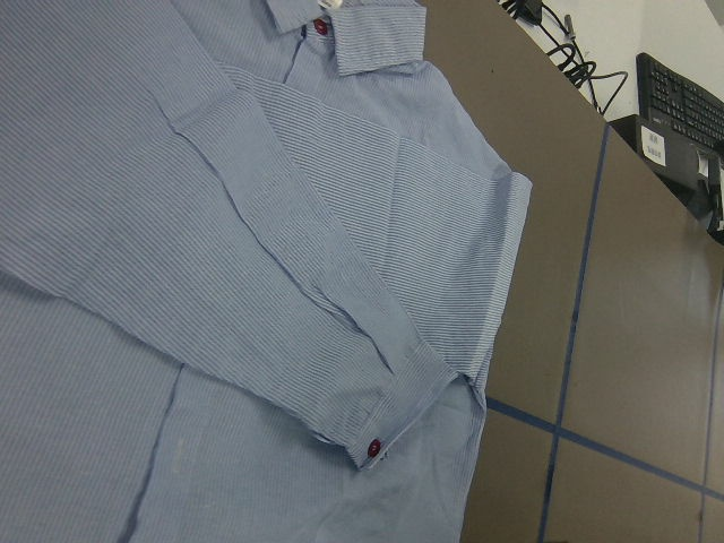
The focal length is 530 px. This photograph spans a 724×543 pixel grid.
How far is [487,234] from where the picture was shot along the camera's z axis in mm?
497

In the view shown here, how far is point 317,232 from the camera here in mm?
390

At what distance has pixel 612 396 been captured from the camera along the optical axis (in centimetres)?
64.0

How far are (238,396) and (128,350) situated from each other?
75 mm

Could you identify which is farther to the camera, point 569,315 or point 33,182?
point 569,315

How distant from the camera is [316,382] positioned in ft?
1.22

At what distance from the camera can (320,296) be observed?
38.8cm

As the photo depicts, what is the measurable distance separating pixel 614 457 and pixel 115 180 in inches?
24.39

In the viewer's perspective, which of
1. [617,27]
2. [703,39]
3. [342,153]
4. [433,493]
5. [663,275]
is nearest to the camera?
[342,153]

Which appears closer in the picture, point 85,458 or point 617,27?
point 85,458

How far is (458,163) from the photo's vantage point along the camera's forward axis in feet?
1.63

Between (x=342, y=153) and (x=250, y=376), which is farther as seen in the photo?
(x=342, y=153)

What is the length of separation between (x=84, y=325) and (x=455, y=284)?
0.987 ft

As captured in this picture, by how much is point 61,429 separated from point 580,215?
0.57 metres

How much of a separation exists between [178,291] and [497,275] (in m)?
0.28

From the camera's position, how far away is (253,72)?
1.221ft

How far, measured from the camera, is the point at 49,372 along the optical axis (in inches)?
11.04

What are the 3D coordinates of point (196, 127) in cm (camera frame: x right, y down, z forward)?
(-10.6, -9.4, 33.7)

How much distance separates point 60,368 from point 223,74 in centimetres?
21.1

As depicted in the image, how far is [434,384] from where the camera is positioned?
1.432 feet

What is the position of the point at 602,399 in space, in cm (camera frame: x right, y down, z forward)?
(28.5, 14.9, 62.5)

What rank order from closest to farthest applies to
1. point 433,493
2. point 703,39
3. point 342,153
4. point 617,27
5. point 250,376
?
point 250,376, point 342,153, point 433,493, point 617,27, point 703,39

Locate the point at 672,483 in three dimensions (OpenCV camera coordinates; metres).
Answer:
(0.426, 0.288, 0.720)
